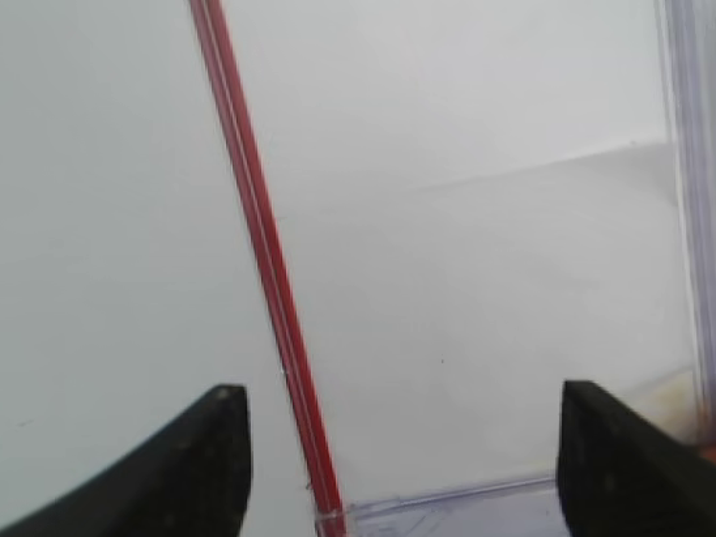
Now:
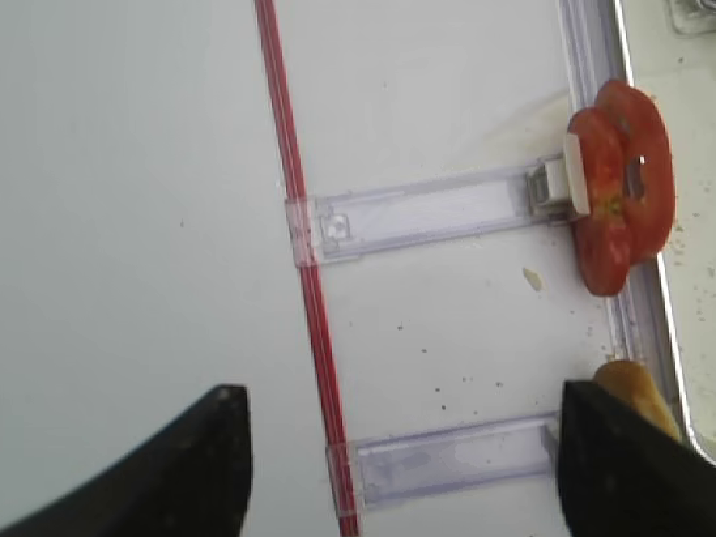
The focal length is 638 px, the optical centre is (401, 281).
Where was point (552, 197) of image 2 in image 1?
out of view
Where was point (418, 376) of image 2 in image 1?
out of view
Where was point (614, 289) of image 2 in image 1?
out of view
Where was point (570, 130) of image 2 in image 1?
hidden
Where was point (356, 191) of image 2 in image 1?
[403, 491]
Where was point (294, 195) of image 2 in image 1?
[322, 497]
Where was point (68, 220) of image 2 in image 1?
hidden
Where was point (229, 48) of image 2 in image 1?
[221, 317]
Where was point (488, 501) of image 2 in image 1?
out of view
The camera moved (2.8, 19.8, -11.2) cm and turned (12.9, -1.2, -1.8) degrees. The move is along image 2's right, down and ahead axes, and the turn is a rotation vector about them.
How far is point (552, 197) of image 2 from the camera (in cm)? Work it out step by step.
Same point in image 1: out of view, so can't triangulate
Estimated depth ≈ 31.0 cm
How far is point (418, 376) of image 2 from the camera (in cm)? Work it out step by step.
Same point in image 1: out of view, so can't triangulate
Estimated depth ≈ 35.7 cm
